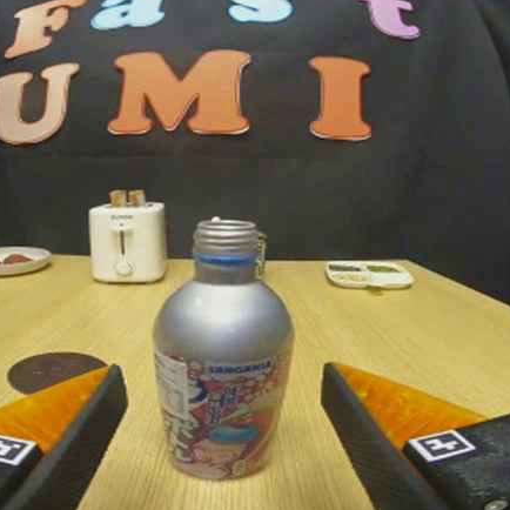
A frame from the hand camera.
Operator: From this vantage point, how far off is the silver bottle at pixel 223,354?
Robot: ~16.6 centimetres.
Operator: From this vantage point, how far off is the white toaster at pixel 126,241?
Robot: ~70.0 centimetres.
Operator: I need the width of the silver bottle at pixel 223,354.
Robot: ~6.9 centimetres.
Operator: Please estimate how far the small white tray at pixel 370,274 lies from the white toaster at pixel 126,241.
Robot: ~47.8 centimetres.
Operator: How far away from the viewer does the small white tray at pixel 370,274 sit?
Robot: ~69.3 centimetres.
